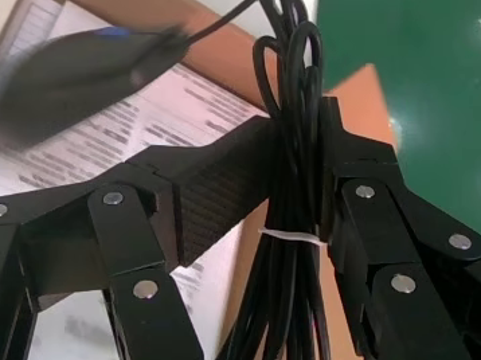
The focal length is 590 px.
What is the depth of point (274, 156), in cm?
14.9
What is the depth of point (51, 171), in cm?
26.1
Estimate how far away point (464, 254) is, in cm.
9.9
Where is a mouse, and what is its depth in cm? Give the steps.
Position in the image: (92, 66)
Endpoints: (68, 35), (105, 106)
Apparent size = √((105 - 68)² + (106 - 35)²) = 80 px
Physical size ≈ 3.7 cm
Distance = focal length · physical size / apparent size = 590 · 3.7 / 80 = 27.3 cm
